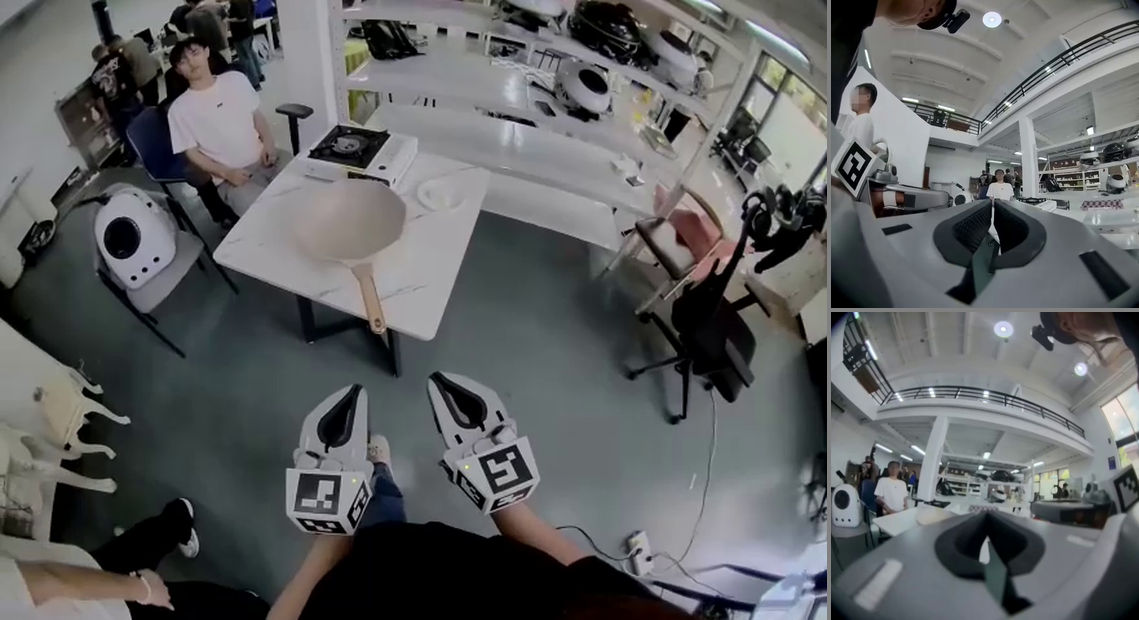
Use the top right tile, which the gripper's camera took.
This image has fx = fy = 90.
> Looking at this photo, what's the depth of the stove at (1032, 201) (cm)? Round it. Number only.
73
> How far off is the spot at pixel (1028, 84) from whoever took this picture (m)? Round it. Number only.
1.91
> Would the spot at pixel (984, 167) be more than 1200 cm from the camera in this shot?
Nope
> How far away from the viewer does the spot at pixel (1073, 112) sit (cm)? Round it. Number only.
158
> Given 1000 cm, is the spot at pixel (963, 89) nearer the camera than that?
Yep
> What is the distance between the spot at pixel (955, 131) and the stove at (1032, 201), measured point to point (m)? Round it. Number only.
3.52
